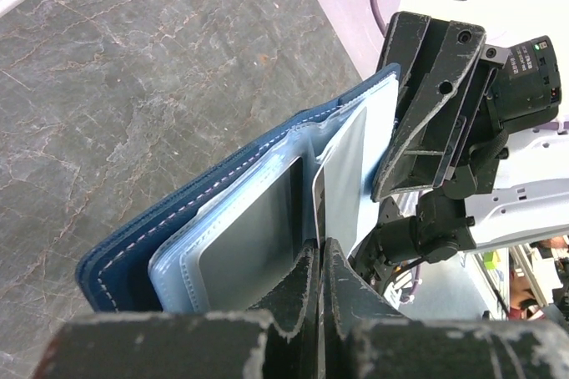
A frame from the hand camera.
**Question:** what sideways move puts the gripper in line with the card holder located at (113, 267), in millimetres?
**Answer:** 49 millimetres left

